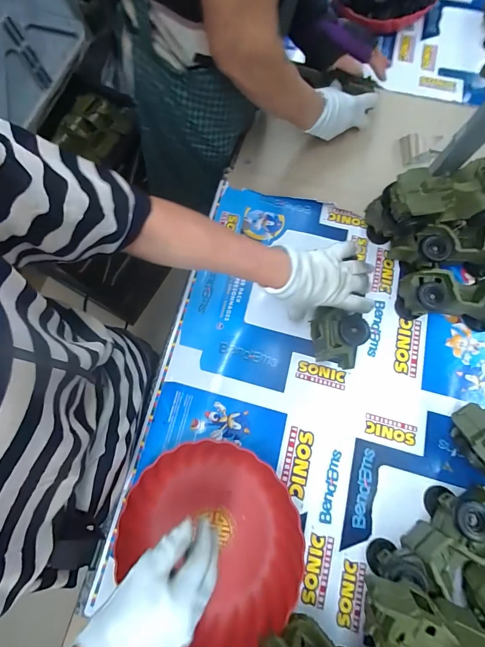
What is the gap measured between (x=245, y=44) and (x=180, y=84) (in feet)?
0.546

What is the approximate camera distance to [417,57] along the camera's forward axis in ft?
2.347

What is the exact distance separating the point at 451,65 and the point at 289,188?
1.622 ft

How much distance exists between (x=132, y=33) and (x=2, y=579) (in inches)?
25.24

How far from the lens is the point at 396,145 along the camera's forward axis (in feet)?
2.142

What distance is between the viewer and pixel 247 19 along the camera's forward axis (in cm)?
31.8

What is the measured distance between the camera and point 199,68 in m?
0.441

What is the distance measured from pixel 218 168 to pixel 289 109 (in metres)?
0.207

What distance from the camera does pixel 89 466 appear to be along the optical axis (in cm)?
36.4

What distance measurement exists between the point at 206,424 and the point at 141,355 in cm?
15.1

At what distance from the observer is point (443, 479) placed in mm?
535

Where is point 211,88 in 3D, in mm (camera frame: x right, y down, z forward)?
(-49, -368, 476)

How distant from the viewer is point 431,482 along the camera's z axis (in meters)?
0.534

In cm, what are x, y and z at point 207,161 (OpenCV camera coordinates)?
(-7.2, -33.1, 63.1)

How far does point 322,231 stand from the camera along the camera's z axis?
0.621m

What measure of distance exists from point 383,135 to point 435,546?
0.691 meters

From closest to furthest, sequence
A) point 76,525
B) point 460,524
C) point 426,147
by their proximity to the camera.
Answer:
point 76,525 → point 460,524 → point 426,147

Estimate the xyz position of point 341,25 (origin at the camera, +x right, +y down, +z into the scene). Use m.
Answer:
(0.178, -0.542, 0.557)

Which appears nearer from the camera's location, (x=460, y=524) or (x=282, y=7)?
(x=282, y=7)

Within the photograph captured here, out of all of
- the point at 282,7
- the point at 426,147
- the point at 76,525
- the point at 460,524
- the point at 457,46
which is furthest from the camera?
the point at 457,46

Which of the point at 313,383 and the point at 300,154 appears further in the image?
the point at 300,154

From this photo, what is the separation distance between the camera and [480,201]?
486 millimetres

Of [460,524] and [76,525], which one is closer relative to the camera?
[76,525]
